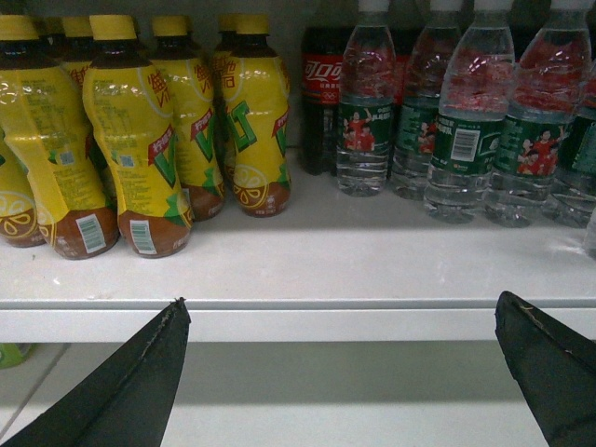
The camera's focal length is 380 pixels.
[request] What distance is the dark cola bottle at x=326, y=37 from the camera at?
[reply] ~44.0 cm
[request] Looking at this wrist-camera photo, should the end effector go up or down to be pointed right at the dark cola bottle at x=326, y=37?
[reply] Up
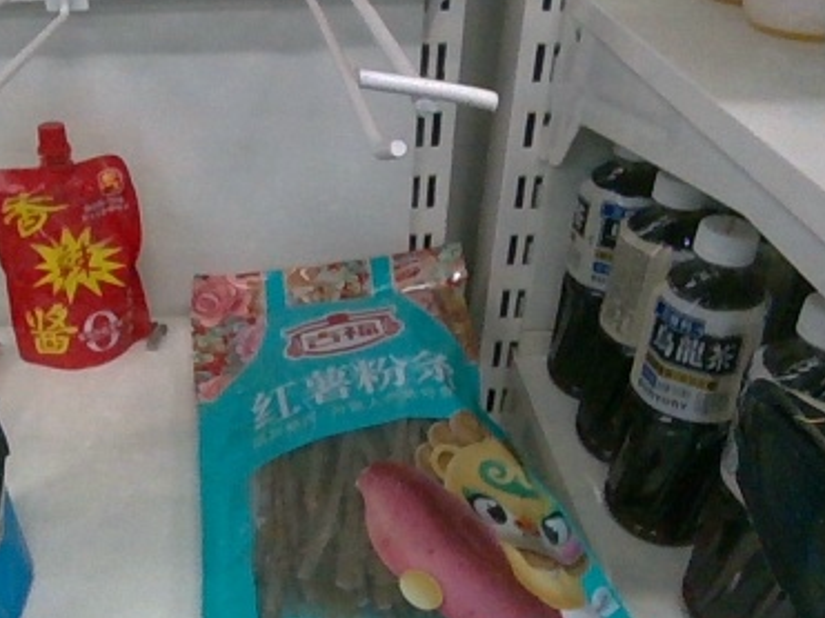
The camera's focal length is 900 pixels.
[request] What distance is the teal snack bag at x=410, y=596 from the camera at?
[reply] ~40.0 cm
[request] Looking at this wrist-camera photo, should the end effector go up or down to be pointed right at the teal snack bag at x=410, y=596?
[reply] Down
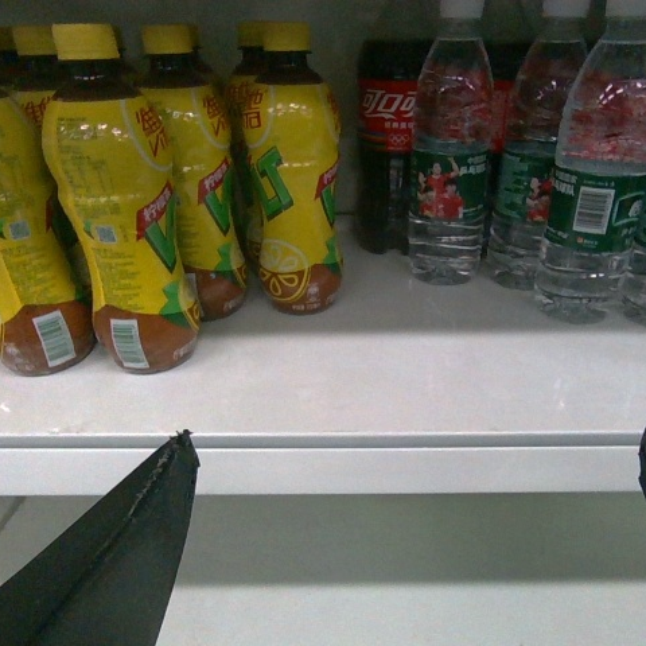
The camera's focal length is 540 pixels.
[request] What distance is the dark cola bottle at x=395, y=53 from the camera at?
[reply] ~44.3 cm
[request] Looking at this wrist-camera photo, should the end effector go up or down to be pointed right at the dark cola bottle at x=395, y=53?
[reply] Up
